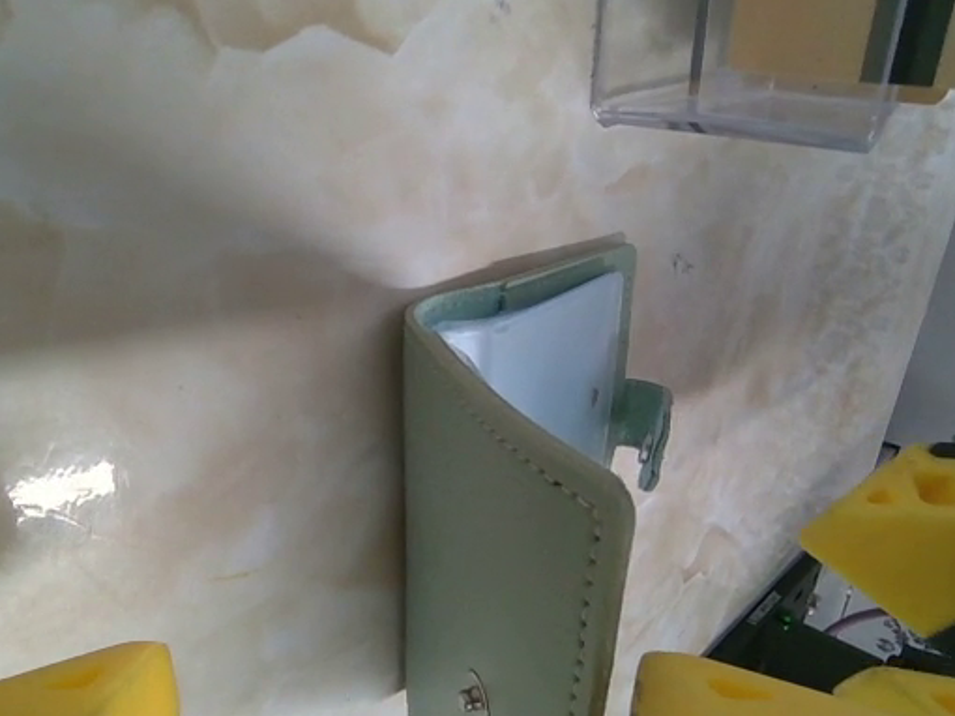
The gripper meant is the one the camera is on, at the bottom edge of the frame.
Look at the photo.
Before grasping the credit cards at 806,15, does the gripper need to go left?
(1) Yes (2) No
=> (2) No
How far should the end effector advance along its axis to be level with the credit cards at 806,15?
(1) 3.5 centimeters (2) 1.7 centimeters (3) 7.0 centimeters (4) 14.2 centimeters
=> (3) 7.0 centimeters
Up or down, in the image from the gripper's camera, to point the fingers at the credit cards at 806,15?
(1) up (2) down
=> (1) up
